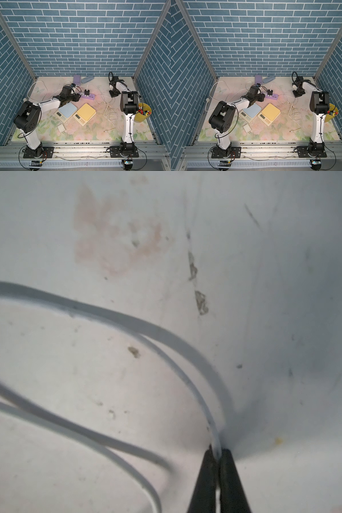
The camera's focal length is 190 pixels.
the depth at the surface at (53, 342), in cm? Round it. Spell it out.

nine centimetres

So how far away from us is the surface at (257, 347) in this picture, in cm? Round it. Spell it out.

eight centimetres

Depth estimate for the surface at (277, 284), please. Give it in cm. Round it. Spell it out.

seven centimetres

